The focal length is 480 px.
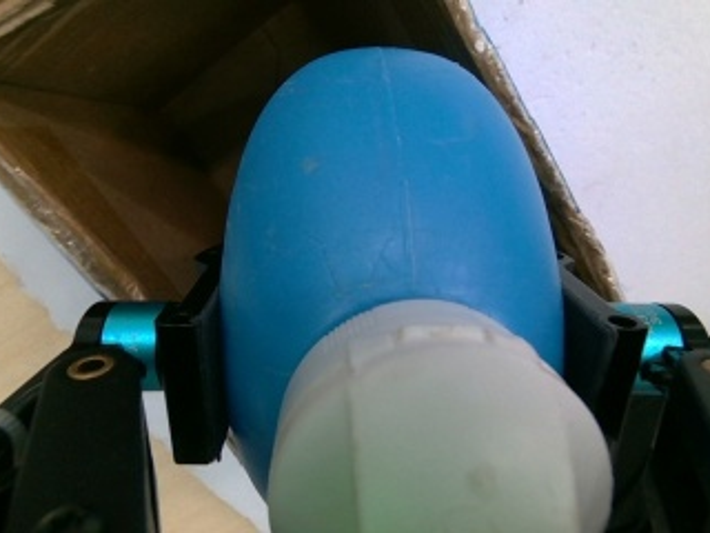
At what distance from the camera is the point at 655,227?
0.951 feet

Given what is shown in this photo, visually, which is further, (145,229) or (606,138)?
(606,138)

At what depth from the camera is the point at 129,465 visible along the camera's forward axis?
5.4 centimetres

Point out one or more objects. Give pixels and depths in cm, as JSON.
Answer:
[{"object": "blue bottle", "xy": [387, 223], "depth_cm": 7.6}]

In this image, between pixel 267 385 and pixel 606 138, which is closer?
pixel 267 385

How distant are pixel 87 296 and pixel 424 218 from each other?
26.1 centimetres

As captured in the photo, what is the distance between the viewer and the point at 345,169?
79 millimetres

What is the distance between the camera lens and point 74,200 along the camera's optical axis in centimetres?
10.9

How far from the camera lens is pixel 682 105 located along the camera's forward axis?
274mm

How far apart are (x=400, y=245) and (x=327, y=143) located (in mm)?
22

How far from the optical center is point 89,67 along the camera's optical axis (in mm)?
137

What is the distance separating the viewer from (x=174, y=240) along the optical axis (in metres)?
0.15

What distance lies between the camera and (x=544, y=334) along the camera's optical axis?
8.2 centimetres

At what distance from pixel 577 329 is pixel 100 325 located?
0.08 m

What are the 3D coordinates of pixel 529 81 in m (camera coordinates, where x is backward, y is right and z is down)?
(-0.264, 0.094, -0.100)

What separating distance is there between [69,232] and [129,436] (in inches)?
2.42

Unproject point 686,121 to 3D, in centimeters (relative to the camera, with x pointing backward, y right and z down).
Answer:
(-27.6, 18.6, -8.2)
